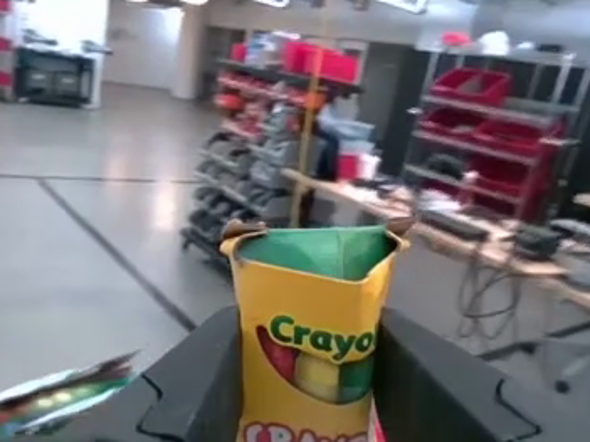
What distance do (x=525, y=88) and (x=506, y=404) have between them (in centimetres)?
490.7

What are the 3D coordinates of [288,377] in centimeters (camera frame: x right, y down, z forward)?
(-0.1, 2.6, 9.0)

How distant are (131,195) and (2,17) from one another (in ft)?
8.441

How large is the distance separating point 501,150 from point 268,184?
231.6 centimetres

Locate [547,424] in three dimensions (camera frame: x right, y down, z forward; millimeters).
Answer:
(28, 23, 61)

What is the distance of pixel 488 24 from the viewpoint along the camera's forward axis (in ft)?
16.217

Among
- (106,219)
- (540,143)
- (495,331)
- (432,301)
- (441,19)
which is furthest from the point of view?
(441,19)

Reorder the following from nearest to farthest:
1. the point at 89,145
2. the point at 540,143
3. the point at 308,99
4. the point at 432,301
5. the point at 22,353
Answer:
the point at 22,353, the point at 308,99, the point at 432,301, the point at 540,143, the point at 89,145

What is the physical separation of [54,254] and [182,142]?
9.061ft

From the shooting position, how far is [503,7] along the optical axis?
191.49 inches

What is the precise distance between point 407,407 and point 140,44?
20.202 feet

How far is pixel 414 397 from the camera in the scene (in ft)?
0.264

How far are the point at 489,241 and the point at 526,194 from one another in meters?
2.501

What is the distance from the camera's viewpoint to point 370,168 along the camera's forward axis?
265.4cm

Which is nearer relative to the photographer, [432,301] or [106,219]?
[432,301]

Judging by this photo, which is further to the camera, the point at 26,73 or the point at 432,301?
the point at 26,73

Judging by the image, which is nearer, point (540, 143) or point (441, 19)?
point (540, 143)

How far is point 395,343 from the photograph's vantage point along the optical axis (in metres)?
0.088

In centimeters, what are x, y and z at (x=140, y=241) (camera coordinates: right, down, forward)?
(-102.6, 13.5, 353.6)

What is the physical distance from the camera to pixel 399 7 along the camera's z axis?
5.173 m

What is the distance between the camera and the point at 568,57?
429.3 cm

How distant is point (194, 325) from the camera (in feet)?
8.439

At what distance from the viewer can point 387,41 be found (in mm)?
5194
